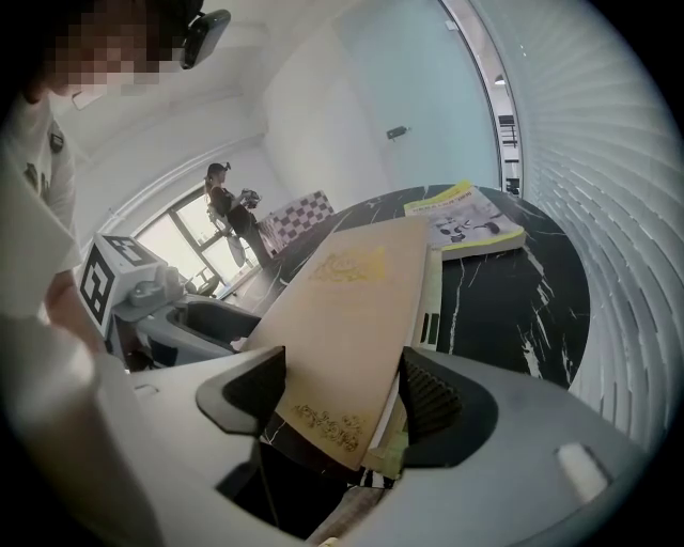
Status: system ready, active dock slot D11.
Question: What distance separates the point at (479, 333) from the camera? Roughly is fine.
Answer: 128 millimetres

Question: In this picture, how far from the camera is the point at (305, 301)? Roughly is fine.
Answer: 147 millimetres

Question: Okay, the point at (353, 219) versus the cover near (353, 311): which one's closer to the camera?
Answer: the cover near (353, 311)

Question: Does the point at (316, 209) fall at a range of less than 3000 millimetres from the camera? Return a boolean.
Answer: true

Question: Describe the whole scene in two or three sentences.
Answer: A gripper with black ridged fingers is holding a tan book with gold decoration over a dark table with white veining, where another book lies. A person in a white top is close by on the left, and someone in dark clothing stands in the background. The room has white walls, a frosted glass panel and window blinds on the right.

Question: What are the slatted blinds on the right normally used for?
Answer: They are used to control light and give privacy.

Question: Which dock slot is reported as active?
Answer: Slot D11

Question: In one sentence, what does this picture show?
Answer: It shows a fisheye view of a gripper grasping a tan book at a dark, marble-patterned table in a bright room.

